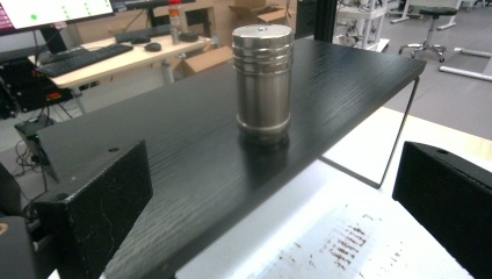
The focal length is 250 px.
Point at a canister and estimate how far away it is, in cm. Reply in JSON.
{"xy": [262, 81], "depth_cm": 16.4}
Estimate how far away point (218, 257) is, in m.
0.35
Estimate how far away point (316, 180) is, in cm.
46.1
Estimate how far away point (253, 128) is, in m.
0.18
